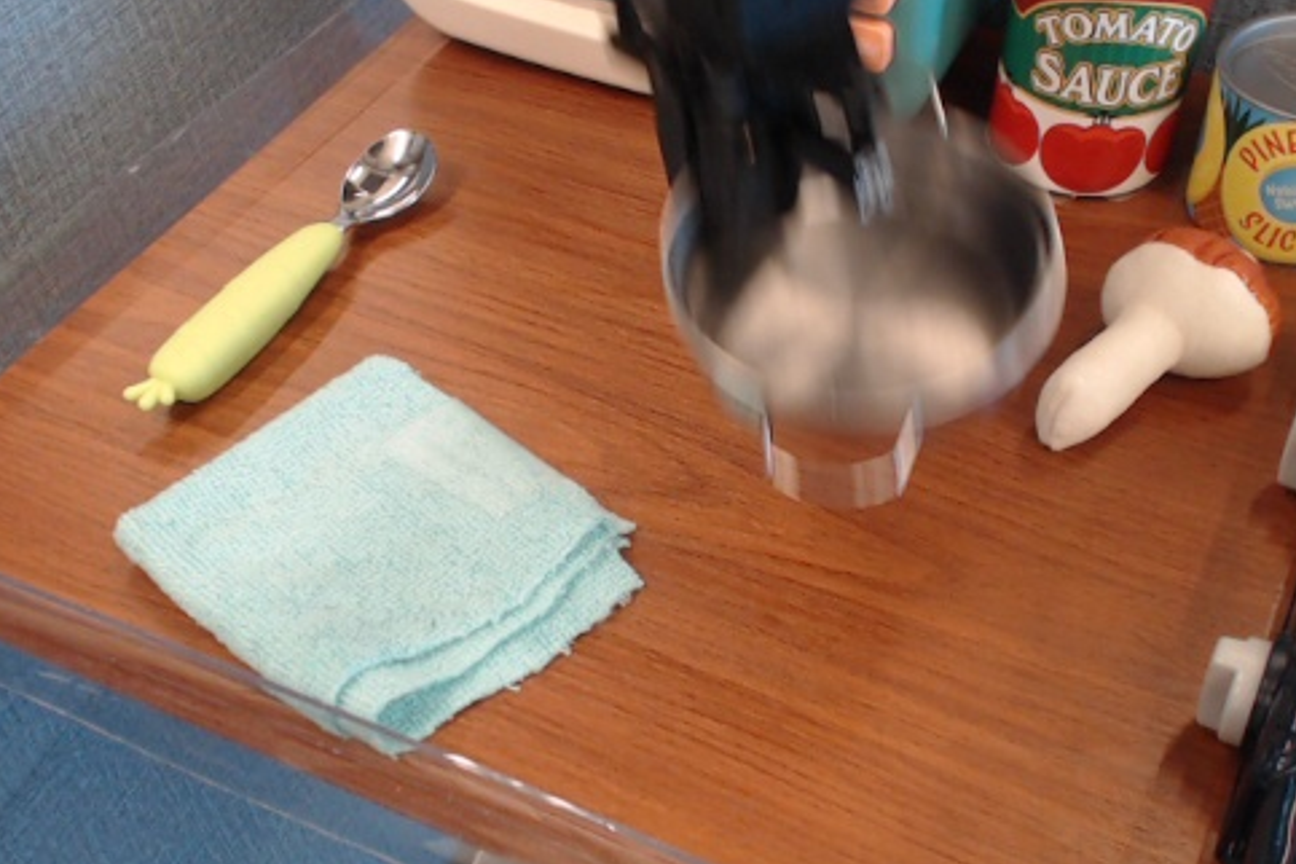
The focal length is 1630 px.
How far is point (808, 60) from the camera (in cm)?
39.1
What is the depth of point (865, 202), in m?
0.39
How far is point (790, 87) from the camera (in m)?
0.38
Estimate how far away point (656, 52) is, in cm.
43.3
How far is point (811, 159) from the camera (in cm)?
39.3
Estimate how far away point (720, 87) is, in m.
0.42
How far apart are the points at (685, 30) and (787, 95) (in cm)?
3.5
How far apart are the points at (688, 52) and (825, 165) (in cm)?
4.4
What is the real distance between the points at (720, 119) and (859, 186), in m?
0.05
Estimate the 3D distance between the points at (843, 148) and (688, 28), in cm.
5.0
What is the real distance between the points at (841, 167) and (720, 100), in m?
0.04
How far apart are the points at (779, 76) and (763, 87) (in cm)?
0.5
